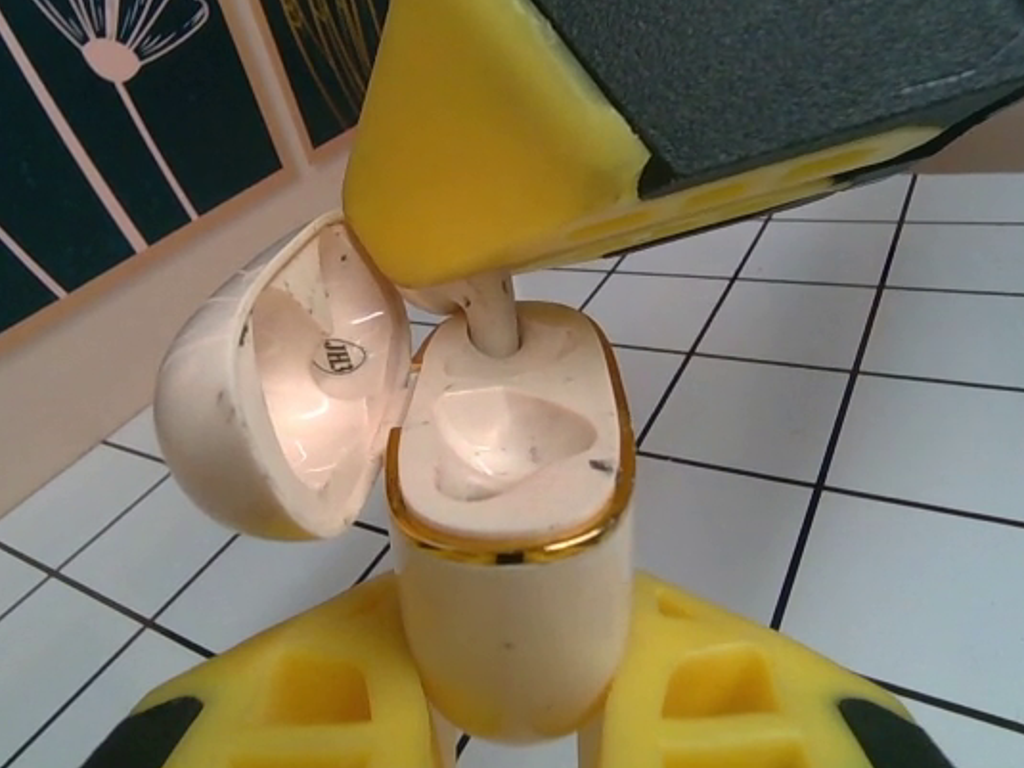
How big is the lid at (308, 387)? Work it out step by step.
Real size ≈ 3.1 cm
Edge pixels: (180, 484), (405, 315)
Apparent size = √((405 - 180)² + (484 - 315)²) = 281 px
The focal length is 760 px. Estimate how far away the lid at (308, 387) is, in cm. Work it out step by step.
Depth = focal length × real size / apparent size = 760 × 3.1 / 281 = 8.4 cm
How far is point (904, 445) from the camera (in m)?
0.387
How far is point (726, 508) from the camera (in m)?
0.382
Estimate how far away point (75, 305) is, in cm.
55.8
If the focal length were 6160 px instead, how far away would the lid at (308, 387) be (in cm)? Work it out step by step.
Depth = focal length × real size / apparent size = 6160 × 3.1 / 281 = 68.0 cm
